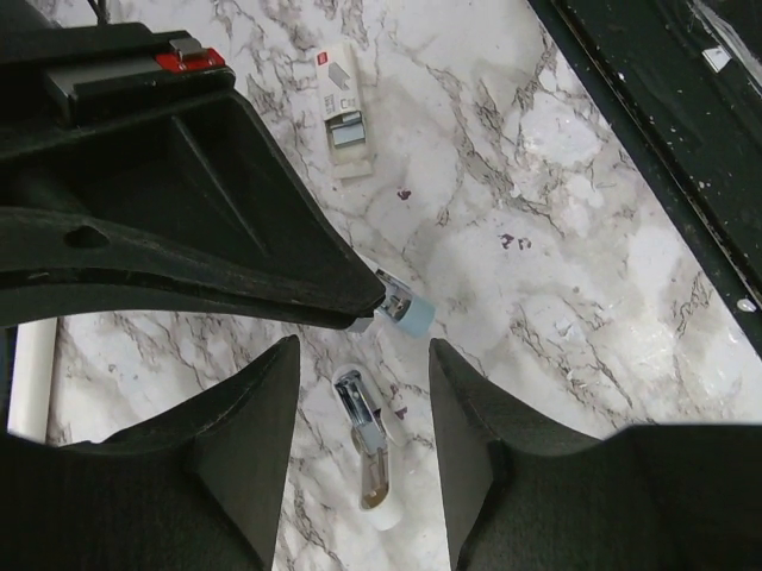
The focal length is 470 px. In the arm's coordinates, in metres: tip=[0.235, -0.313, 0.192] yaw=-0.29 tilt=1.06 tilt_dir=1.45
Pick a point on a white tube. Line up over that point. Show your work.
White tube: at (36, 338)
Where the gripper would land: (450, 358)
Offset right in the picture ≈ -0.338 m
Offset up in the picture ≈ 0.017 m
Picture right, in the arm's axes = (cos(yaw), sin(yaw)) = (cos(-0.29), sin(-0.29)) = (0.958, -0.286)
Picture up, in the arm's axes = (-sin(yaw), cos(yaw)) = (0.286, 0.958)
Move = offset right × picture right + offset up × picture up = -0.338 × (0.958, -0.286) + 0.017 × (0.286, 0.958) = (-0.319, 0.113) m
New position = tip + move = (0.235, -0.313) + (-0.319, 0.113) = (-0.084, -0.200) m
Distance to move = √((-0.319)² + 0.113²) = 0.338 m
Lined up to begin with (within 0.02 m)? 0.338 ≥ 0.02, so no
